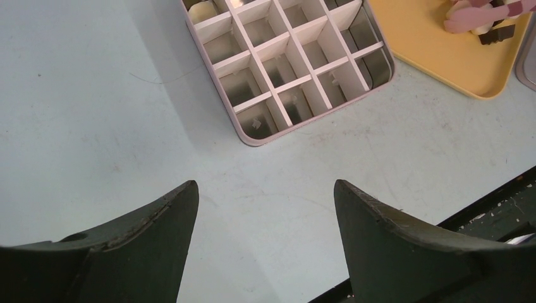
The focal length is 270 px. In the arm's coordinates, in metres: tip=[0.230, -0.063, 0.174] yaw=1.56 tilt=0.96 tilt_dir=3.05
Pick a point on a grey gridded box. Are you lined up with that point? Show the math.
Grey gridded box: at (253, 141)
Going straight down, the gripper lands at: (250, 178)
Offset right in the image ≈ 0.000 m
Offset up in the image ≈ 0.037 m
Image right, in the arm's axes = (cos(yaw), sin(yaw)) = (cos(1.56), sin(1.56)) = (0.011, 1.000)
Image up, in the arm's axes = (-sin(yaw), cos(yaw)) = (-1.000, 0.011)
Move = offset right * image right + offset up * image up = 0.000 * (0.011, 1.000) + 0.037 * (-1.000, 0.011) = (-0.037, 0.000) m
New position = tip + move = (0.230, -0.063) + (-0.037, 0.000) = (0.193, -0.063) m
Length of the move = sqrt((-0.037)^2 + 0.000^2) = 0.037 m
Lined up (within 0.02 m)? 0.037 >= 0.02, so no
